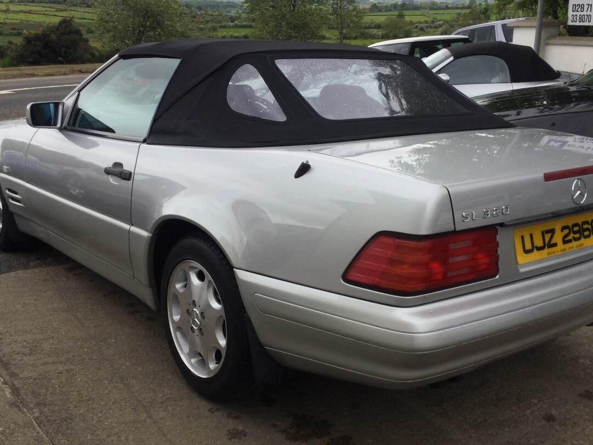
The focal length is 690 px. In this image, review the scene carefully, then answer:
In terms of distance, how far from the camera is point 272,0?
1439 inches

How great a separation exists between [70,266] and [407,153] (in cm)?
287

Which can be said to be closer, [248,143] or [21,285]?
[248,143]

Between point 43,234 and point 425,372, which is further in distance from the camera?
point 43,234

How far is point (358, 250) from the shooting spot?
224 centimetres

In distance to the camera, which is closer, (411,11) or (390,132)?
(390,132)

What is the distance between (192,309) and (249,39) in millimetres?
1443

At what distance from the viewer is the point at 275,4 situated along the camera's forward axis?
36.4m

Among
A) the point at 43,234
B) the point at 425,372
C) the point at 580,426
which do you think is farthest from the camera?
the point at 43,234

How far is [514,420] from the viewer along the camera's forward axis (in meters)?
2.77

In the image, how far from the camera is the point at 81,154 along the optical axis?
3.64 m

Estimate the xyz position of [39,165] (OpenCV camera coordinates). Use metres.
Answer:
(-1.49, -0.33, 4.06)

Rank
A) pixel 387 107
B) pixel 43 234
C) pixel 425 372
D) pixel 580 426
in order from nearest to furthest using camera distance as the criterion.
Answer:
pixel 425 372, pixel 580 426, pixel 387 107, pixel 43 234

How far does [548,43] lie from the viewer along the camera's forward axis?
563 inches

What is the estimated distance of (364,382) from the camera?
2.34 metres

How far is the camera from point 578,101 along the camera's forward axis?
18.8 feet

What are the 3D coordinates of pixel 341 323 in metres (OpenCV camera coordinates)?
(0.15, 0.33, 2.26)

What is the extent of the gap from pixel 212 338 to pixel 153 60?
157 centimetres

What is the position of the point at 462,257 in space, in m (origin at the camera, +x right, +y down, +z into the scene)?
(0.54, 0.11, 2.23)

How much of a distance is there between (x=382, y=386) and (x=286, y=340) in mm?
376

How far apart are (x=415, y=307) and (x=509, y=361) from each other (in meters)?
1.32

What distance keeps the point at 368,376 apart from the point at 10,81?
19.6 m

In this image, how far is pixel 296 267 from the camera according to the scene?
7.81ft
